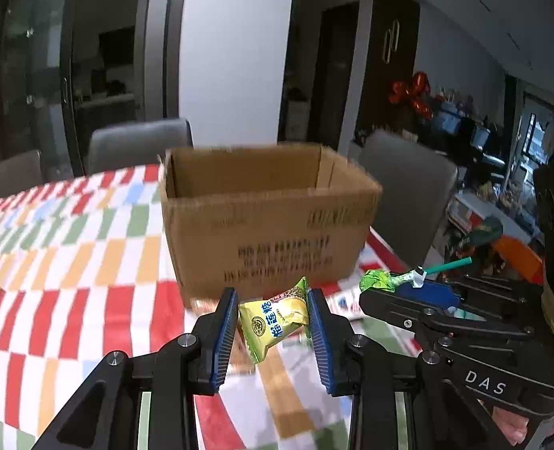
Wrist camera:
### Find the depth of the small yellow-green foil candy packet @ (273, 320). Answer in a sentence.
The small yellow-green foil candy packet @ (273, 320) lies at roughly 0.108 m from the camera.

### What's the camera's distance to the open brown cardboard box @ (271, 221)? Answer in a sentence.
Measured from the camera, the open brown cardboard box @ (271, 221) is 0.229 m away.

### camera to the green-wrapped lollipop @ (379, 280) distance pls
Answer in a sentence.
In this image, the depth of the green-wrapped lollipop @ (379, 280) is roughly 0.150 m.

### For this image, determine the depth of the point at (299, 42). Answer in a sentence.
The point at (299, 42) appears at a camera distance of 3.085 m.

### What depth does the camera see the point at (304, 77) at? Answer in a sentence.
As far as I can tell, the point at (304, 77) is 3.240 m from the camera.

